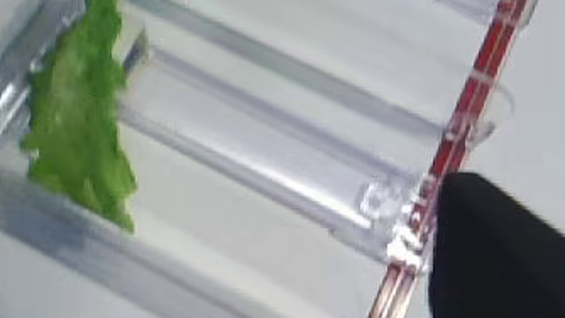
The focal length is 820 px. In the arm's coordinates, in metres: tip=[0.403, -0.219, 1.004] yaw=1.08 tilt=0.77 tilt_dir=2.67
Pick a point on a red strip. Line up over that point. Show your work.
Red strip: at (393, 298)
Spot straight below the gripper: (226, 310)
Gap right in the image ≈ 0.063 m
Gap up in the image ≈ 0.005 m
Image right, in the arm's axes = (cos(yaw), sin(yaw)) = (cos(1.08), sin(1.08)) = (0.471, 0.882)
Image up, in the arm's axes = (-sin(yaw), cos(yaw)) = (-0.882, 0.471)
Move = gap right · image right + gap up · image up = 0.063 · (0.471, 0.882) + 0.005 · (-0.882, 0.471) = (0.025, 0.058) m
Target = tip + move = (0.403, -0.219) + (0.025, 0.058) = (0.428, -0.161) m
Distance to move = √(0.025² + 0.058²) = 0.063 m
Lined up before moving (within 0.02 m)? 0.063 ≥ 0.02, so no
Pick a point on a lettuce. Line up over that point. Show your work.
Lettuce: at (73, 142)
Spot straight below the gripper: (226, 310)
Gap right in the image ≈ -0.051 m
Gap up in the image ≈ 0.051 m
Image right, in the arm's axes = (cos(yaw), sin(yaw)) = (cos(1.08), sin(1.08)) = (0.471, 0.882)
Image up, in the arm's axes = (-sin(yaw), cos(yaw)) = (-0.882, 0.471)
Move = gap right · image right + gap up · image up = -0.051 · (0.471, 0.882) + 0.051 · (-0.882, 0.471) = (-0.069, -0.021) m
Target = tip + move = (0.403, -0.219) + (-0.069, -0.021) = (0.334, -0.240) m
Distance to move = √((-0.069)² + (-0.021)²) = 0.072 m
Lined up before moving (within 0.02 m)? 0.072 ≥ 0.02, so no
